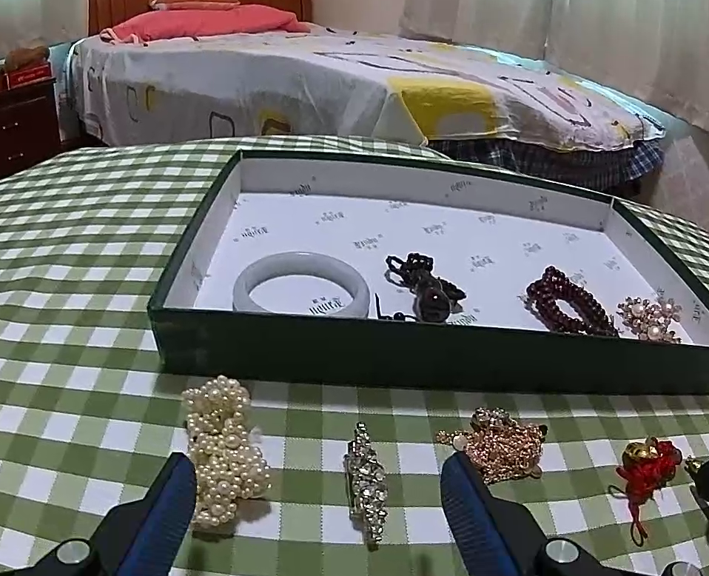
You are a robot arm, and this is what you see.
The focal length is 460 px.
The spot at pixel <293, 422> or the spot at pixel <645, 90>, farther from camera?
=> the spot at pixel <645, 90>
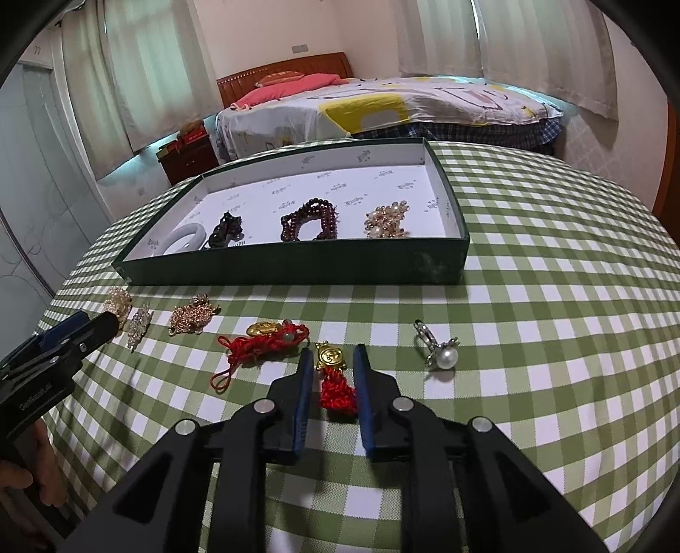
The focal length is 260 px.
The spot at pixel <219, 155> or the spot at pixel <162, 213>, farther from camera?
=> the spot at pixel <219, 155>
